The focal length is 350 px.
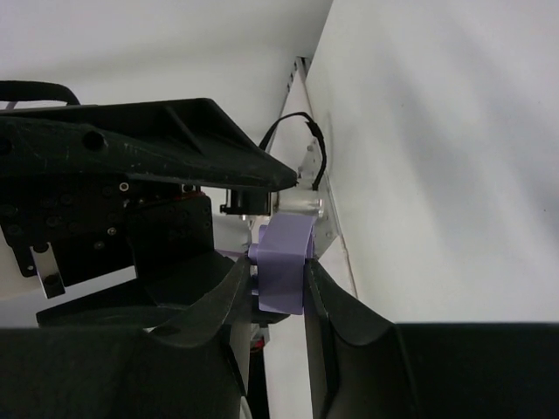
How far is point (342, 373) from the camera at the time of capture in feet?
0.163

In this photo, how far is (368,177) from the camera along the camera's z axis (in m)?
0.452

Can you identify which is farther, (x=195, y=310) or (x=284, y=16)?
(x=284, y=16)

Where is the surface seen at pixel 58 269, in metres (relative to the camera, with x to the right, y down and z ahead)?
(-0.118, 0.029, 0.176)

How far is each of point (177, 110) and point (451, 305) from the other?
0.909 ft

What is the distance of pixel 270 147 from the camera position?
36.59 inches

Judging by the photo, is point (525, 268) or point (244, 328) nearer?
point (244, 328)

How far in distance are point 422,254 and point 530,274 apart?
114mm

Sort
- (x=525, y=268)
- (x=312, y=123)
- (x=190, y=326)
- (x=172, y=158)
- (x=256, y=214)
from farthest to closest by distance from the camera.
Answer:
(x=312, y=123), (x=256, y=214), (x=525, y=268), (x=172, y=158), (x=190, y=326)

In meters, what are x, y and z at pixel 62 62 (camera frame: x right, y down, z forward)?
(-0.460, -0.312, 0.699)

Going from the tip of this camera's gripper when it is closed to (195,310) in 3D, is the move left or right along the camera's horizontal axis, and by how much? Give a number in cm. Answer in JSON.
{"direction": "left", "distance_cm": 2.0}

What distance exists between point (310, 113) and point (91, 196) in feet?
1.775

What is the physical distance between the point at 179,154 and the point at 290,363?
705 millimetres

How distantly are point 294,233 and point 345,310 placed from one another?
0.059 m

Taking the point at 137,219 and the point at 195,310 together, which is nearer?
the point at 195,310

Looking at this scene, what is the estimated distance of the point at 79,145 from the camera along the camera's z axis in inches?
5.24

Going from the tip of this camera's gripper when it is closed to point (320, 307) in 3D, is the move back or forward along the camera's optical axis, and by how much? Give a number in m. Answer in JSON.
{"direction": "back", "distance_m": 0.061}

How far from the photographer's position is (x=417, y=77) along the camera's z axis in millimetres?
356

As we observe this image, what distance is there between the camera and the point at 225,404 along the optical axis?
0.066 m

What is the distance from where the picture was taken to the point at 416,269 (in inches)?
13.94

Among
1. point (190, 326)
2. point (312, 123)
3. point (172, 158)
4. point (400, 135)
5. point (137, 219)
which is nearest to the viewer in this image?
point (190, 326)

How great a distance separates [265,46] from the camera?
0.728 meters

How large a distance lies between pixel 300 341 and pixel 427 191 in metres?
0.463

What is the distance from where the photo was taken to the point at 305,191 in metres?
0.580

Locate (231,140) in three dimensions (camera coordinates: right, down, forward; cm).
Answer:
(-2.6, -3.5, 16.6)

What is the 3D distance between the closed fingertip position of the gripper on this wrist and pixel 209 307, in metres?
0.062

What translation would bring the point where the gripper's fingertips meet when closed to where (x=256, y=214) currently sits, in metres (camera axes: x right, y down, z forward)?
(-0.042, -0.021, 0.377)
